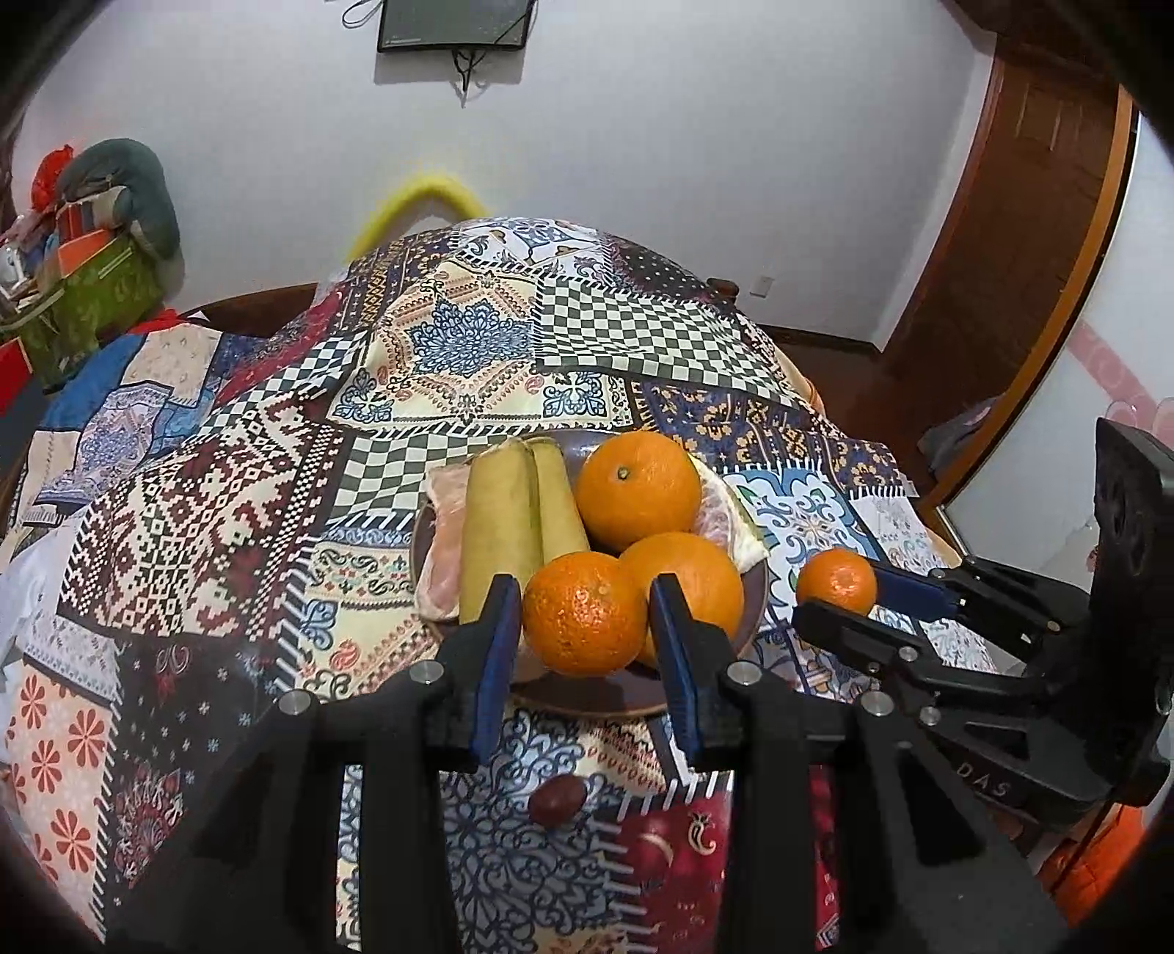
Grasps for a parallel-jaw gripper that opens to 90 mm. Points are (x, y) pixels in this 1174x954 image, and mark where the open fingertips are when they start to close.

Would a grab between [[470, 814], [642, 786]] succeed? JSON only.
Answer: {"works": true}

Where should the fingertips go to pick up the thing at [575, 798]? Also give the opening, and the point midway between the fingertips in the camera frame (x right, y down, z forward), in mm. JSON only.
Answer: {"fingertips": [[501, 804], [612, 793]], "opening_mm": 46, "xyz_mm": [-13, 132, 147]}

